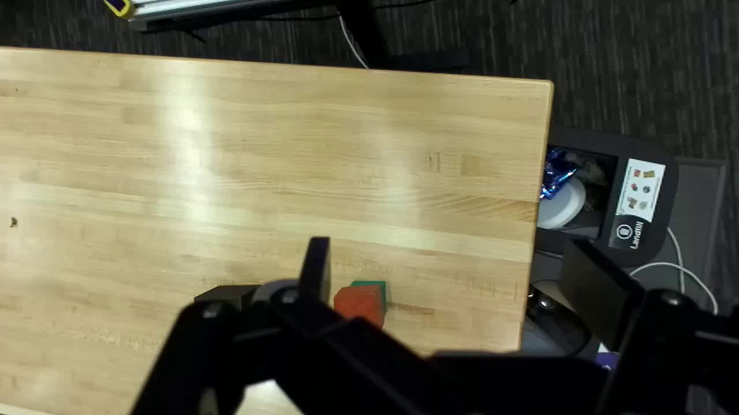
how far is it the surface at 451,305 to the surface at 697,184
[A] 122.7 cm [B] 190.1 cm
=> A
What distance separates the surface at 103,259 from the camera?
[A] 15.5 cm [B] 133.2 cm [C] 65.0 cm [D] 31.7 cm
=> C
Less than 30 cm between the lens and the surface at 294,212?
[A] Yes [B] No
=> B
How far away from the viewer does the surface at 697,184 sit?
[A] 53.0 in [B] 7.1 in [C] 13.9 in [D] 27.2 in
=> A
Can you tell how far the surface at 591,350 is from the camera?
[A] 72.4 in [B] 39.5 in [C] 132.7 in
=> B
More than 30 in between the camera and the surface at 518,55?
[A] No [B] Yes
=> B
